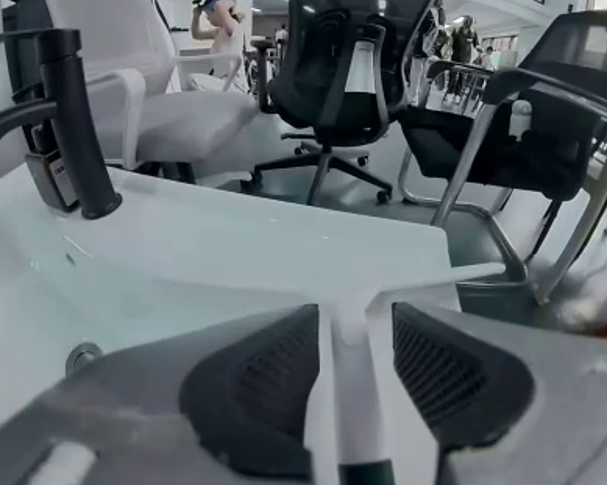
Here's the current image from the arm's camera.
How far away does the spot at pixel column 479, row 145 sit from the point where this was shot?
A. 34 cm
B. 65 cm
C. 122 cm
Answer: A
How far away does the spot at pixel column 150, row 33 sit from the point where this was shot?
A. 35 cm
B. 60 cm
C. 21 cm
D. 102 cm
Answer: B
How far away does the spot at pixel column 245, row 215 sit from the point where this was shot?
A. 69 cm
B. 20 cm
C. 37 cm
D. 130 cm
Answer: B
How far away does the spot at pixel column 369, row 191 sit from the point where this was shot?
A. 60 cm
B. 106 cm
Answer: B
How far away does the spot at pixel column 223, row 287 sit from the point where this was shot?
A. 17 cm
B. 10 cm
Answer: A
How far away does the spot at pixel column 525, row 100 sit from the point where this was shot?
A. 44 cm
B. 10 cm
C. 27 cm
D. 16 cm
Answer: A
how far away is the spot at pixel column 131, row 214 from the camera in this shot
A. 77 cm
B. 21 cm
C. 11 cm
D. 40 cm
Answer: B
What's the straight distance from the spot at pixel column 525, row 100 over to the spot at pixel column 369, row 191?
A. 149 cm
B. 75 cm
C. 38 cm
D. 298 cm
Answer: B
